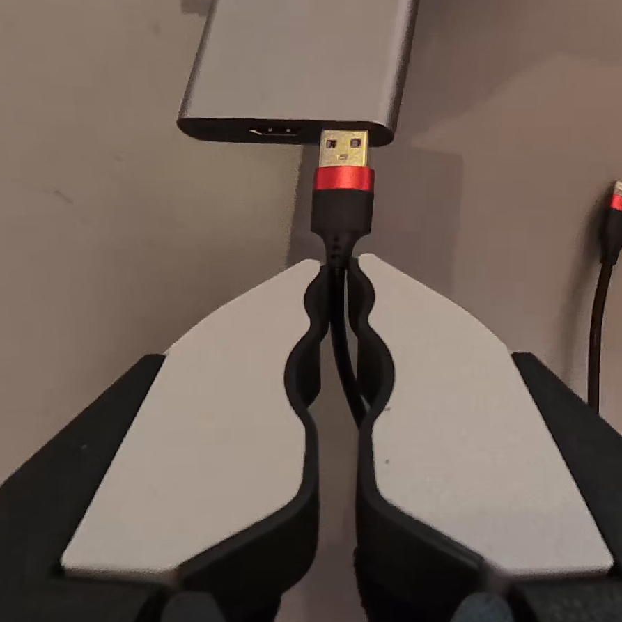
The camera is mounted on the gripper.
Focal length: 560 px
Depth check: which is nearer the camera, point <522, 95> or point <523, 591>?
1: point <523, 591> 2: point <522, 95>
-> 1
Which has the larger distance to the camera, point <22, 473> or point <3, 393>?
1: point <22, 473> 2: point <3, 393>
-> 2
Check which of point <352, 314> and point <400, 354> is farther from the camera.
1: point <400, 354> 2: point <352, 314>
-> 2
